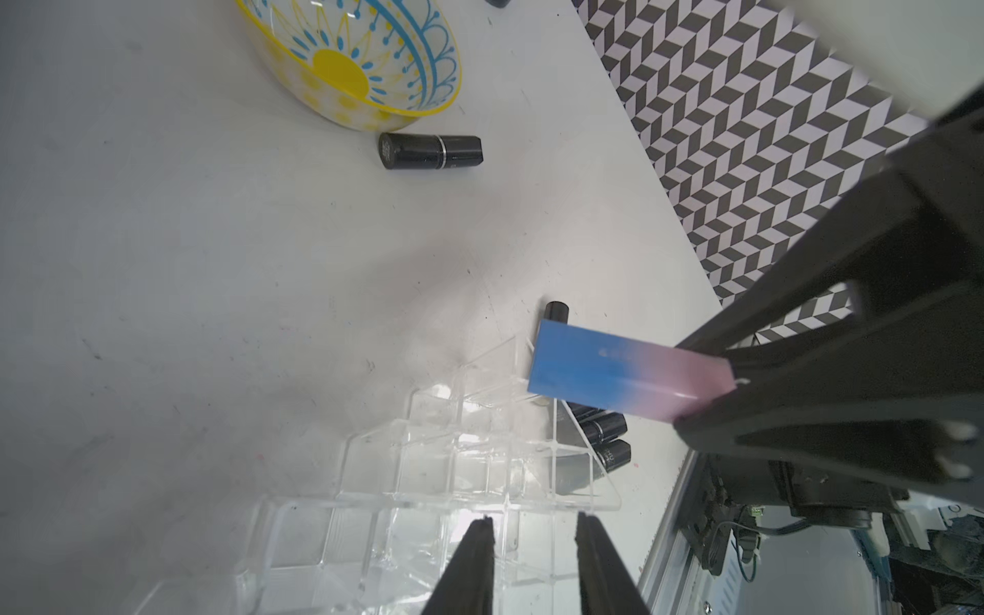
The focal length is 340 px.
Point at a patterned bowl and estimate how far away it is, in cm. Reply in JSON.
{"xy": [364, 58], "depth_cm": 22.6}
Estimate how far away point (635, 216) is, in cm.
45.2
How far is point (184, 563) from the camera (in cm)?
13.1
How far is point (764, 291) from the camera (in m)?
0.114
